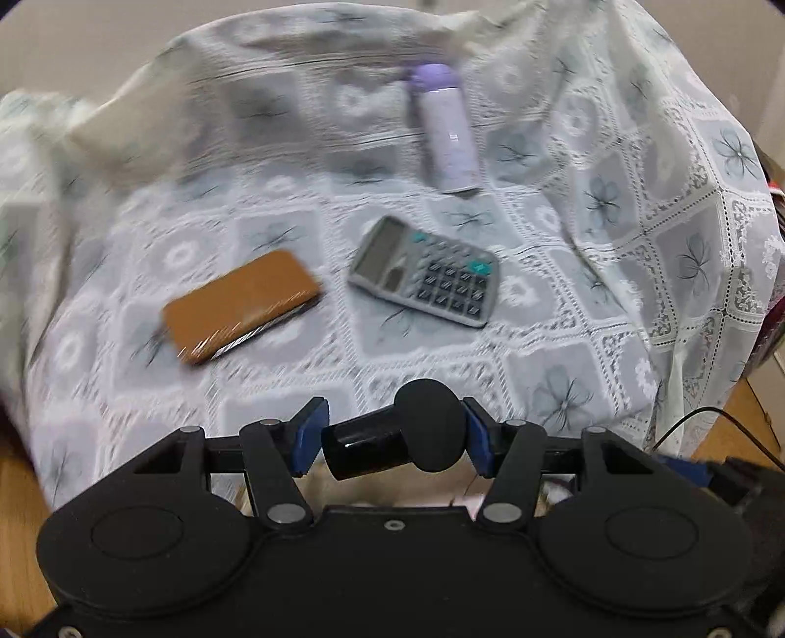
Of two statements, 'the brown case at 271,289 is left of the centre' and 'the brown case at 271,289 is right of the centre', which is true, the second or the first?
The first
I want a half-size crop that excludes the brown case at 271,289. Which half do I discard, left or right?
Left
